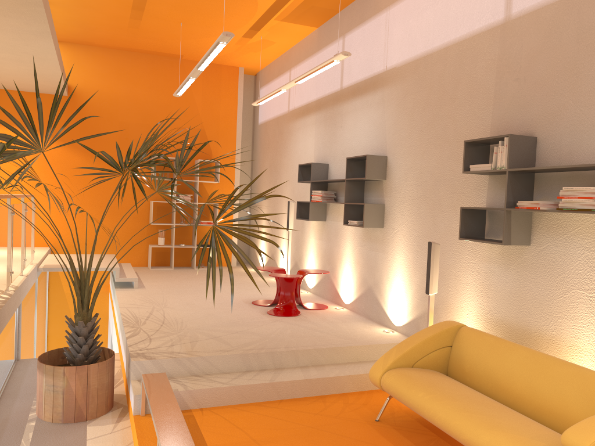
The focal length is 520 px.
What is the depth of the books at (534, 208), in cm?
347.6
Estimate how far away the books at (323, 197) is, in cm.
679.2
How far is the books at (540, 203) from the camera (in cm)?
348.0
